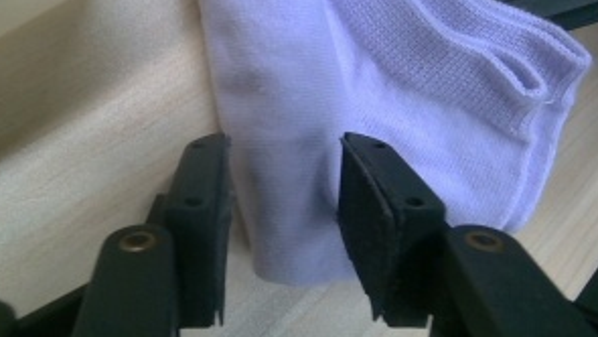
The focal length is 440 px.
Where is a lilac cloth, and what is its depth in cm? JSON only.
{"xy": [361, 45], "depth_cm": 12.5}
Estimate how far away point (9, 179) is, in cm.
10.3
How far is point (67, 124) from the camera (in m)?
0.11
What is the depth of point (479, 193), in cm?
11.2
